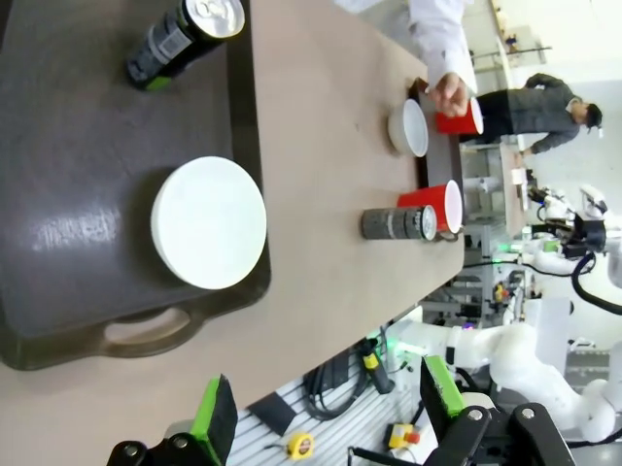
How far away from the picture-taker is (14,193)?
0.198 meters

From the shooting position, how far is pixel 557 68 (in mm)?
3451

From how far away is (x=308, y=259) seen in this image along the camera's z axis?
47.1 centimetres

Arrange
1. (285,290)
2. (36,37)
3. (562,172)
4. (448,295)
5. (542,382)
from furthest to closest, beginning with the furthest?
1. (562,172)
2. (448,295)
3. (542,382)
4. (285,290)
5. (36,37)

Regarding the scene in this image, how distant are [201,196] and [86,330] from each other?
15.0cm

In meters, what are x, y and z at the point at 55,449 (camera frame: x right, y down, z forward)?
(-0.219, 0.181, 0.205)

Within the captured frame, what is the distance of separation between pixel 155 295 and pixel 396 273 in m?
0.488

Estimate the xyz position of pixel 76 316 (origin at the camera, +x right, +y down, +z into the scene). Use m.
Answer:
(-0.191, 0.064, 0.239)

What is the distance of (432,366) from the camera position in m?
0.118

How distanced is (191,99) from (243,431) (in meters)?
0.531

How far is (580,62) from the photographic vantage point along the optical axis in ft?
10.503

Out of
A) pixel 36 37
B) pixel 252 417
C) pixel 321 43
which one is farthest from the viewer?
pixel 252 417

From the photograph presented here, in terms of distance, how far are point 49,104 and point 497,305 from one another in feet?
8.395

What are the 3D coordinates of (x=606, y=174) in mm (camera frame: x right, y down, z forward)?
(3680, -799, 3215)

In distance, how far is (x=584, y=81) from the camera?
3.247 metres

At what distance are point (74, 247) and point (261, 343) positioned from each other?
0.240 metres

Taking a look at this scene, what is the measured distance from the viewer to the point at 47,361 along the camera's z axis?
198mm

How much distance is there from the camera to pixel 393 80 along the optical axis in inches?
27.26

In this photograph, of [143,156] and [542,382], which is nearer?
[143,156]

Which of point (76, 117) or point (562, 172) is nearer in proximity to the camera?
point (76, 117)

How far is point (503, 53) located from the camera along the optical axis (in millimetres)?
2921

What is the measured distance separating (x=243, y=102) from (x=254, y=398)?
342mm

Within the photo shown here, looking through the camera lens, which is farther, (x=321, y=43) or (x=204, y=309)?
(x=321, y=43)
